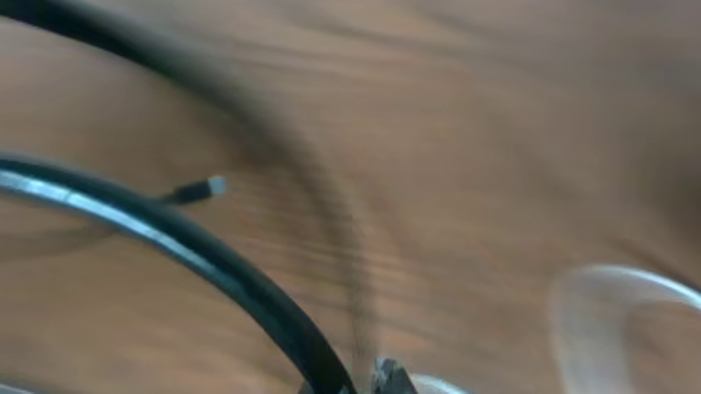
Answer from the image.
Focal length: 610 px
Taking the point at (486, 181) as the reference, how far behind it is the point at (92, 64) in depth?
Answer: I'd say 5.5 inches.
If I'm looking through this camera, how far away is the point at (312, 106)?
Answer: 14.3 inches.
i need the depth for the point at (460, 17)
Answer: About 13.8 inches from the camera.
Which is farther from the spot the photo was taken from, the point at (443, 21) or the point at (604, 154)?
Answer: the point at (443, 21)
